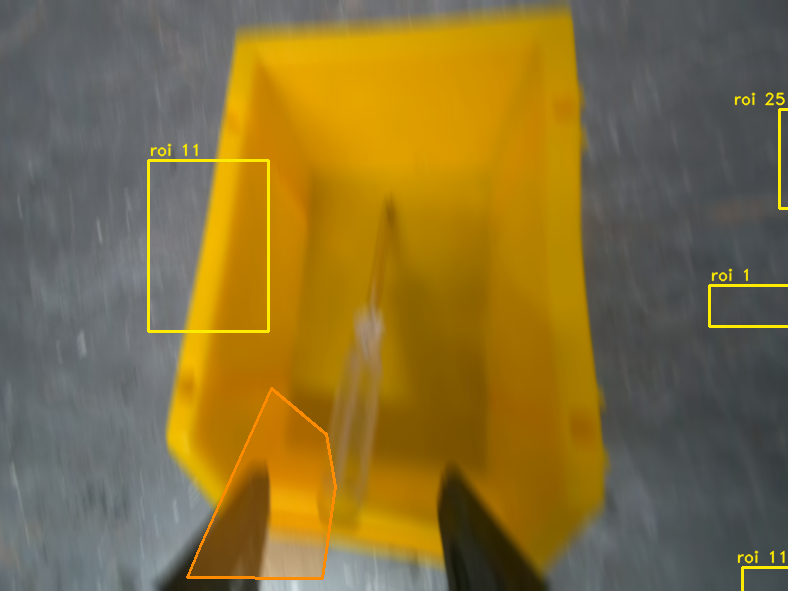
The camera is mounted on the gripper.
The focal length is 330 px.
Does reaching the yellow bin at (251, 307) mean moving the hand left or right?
Left.
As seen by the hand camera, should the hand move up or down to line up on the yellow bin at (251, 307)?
Up.
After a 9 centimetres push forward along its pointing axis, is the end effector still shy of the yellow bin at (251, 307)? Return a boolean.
False
